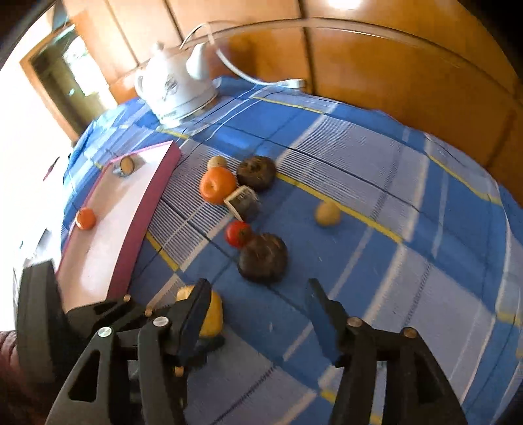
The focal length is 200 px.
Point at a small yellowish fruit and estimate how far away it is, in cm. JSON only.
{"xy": [327, 214], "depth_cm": 18.0}
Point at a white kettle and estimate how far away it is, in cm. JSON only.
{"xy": [176, 88], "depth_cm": 29.4}
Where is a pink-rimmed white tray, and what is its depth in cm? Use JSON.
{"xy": [143, 209], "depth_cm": 22.1}
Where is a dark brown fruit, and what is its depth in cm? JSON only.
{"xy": [263, 258], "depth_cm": 16.5}
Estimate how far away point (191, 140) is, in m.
0.309
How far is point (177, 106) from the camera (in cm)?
32.8
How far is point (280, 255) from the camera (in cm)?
16.4
